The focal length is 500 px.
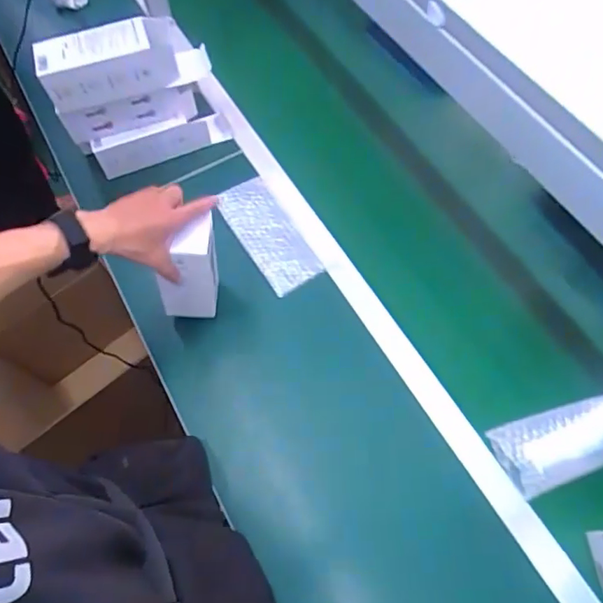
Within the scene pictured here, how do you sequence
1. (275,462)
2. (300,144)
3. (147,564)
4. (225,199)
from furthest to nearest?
(300,144)
(225,199)
(275,462)
(147,564)

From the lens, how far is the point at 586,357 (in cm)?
66.7

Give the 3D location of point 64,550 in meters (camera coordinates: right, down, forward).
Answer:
(-0.135, 0.142, 0.288)

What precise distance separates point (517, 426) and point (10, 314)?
1.000 meters

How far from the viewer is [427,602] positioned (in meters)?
0.685

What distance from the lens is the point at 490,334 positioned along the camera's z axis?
70.2cm

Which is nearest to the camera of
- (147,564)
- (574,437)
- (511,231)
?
(147,564)

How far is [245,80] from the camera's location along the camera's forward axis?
1.536 m

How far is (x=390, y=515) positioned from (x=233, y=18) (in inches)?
48.49

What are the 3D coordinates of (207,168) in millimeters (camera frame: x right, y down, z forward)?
(-167, -236, 897)

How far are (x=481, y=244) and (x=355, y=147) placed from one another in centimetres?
80.5

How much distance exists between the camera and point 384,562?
711 millimetres

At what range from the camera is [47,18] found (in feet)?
3.673

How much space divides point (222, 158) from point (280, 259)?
239 millimetres

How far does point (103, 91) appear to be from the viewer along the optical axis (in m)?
0.757

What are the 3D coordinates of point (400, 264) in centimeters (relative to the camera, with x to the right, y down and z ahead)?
(16.7, -6.3, 85.3)

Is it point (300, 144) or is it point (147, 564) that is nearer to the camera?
point (147, 564)

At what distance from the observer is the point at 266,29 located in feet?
4.114

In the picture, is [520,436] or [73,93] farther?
[73,93]

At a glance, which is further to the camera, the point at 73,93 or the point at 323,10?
the point at 323,10

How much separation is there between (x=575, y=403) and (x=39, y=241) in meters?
0.655

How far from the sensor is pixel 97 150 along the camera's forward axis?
83.8 cm

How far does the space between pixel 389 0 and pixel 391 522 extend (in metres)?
0.647
